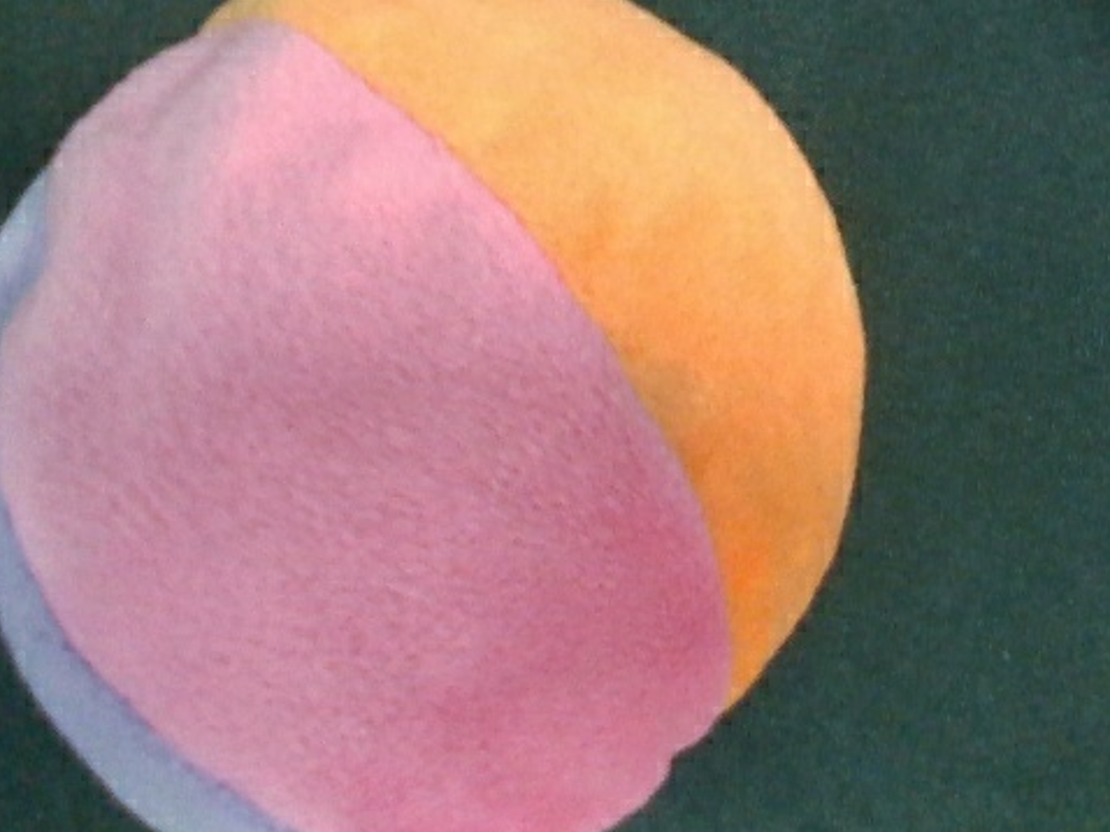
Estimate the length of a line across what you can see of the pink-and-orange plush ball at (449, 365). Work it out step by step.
True size ≈ 10.3 cm
Opposite edges: (89, 761), (724, 64)
Size in pixels = √((724 − 89)² + (761 − 64)²) = 943 px
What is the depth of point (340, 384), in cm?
13.0
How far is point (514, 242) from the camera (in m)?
0.132
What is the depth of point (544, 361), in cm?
13.1
